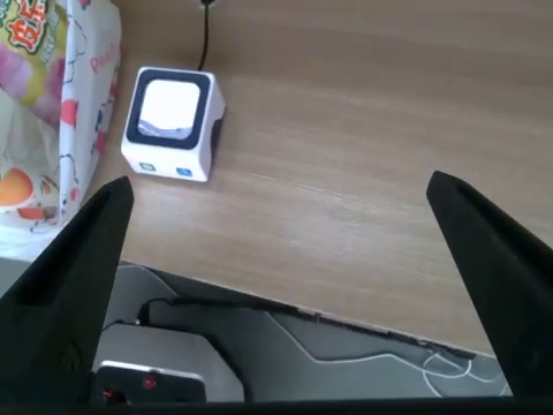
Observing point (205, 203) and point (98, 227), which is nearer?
point (98, 227)

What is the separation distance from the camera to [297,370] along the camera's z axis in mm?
1102

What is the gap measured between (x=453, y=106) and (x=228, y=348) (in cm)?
90.5

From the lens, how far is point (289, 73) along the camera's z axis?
497 millimetres

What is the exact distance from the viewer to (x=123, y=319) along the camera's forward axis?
105.4 cm

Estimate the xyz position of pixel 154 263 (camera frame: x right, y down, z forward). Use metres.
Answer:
(-0.140, 0.064, 0.421)

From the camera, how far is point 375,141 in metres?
0.467

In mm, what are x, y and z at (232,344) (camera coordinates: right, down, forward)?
(-134, 408, 1111)

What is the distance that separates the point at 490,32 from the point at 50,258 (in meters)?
0.599

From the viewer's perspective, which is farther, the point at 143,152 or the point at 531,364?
the point at 143,152

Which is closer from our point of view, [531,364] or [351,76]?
[531,364]

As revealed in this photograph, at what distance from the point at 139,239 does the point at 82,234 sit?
0.357m

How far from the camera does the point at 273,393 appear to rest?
1.081m

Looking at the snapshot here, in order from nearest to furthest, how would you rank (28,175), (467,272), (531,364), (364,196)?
(531,364) → (467,272) → (28,175) → (364,196)

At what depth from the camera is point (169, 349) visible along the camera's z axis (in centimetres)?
91.1

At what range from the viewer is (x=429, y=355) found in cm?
111.4

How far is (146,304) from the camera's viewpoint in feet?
3.535

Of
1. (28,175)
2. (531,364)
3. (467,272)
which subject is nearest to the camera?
(531,364)

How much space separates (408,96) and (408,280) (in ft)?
0.760

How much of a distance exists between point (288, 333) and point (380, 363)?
0.909 ft

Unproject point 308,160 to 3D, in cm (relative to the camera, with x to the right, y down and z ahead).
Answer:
(3.7, -5.6, 45.9)

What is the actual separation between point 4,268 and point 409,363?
4.194ft

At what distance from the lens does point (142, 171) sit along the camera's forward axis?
0.449 m
